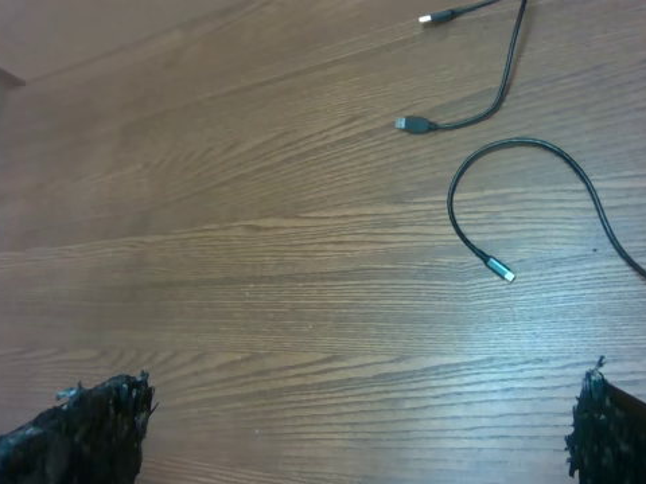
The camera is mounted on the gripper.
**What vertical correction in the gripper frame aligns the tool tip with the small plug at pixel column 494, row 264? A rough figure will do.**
down: 5 inches

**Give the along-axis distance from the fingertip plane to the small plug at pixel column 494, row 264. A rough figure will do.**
12 inches

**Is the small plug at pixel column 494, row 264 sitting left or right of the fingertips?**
right

